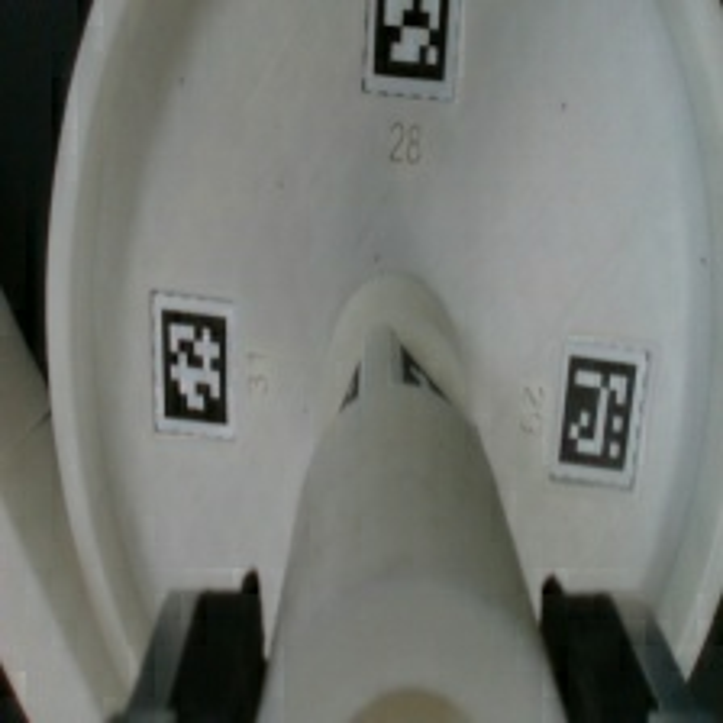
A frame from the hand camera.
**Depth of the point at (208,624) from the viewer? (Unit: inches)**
about 3.2 in

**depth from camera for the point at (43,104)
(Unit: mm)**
about 154 mm

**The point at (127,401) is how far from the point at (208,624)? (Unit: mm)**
about 99 mm

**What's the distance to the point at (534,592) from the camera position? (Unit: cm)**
about 16.8 cm

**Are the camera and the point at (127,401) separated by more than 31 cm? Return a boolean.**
false

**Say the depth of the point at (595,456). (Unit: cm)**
about 16.0 cm

